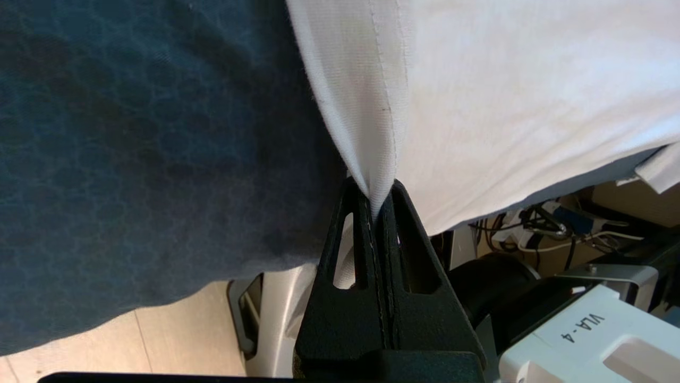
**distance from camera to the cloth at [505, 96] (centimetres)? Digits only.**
14.4

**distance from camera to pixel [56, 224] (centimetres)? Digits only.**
8.7

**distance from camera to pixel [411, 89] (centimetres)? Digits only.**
11.9

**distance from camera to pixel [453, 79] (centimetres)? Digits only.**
12.6

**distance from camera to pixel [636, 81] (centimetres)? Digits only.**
19.3

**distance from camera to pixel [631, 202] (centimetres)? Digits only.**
112.6

